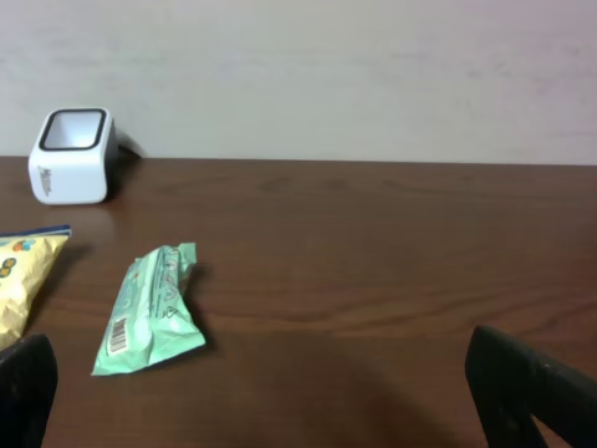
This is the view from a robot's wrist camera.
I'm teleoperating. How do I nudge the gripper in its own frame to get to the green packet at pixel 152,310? left by 2.9 inches, then down by 4.1 inches, then forward by 6.4 inches
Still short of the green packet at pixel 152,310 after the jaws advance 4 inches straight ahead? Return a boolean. true
